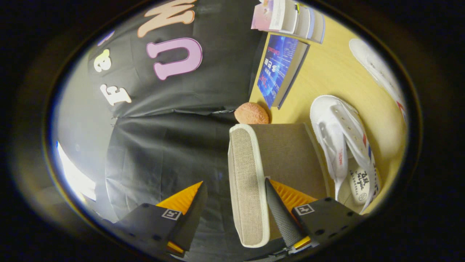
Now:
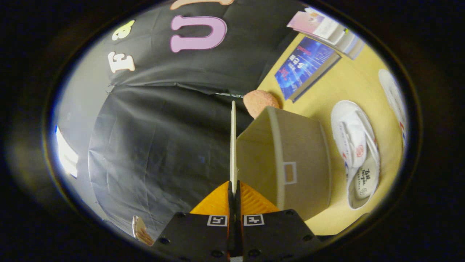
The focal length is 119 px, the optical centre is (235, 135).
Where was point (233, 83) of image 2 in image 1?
[226, 99]
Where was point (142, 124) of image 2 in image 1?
[150, 151]
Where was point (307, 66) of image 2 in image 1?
[279, 68]
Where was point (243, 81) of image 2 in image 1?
[235, 95]
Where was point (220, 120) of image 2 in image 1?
[221, 138]
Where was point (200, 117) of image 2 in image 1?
[202, 138]
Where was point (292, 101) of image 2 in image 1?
[278, 107]
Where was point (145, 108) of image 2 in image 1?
[150, 136]
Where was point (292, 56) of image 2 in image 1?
[266, 60]
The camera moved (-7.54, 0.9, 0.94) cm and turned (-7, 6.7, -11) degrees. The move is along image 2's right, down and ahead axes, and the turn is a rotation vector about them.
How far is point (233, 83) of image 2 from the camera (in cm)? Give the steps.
Match in image 1: (226, 99)
Lens distortion: too large to triangulate
Estimated depth ≈ 70.9 cm
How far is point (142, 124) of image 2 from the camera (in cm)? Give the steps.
Match in image 1: (150, 151)
Lens distortion: too large to triangulate
Estimated depth ≈ 59.3 cm
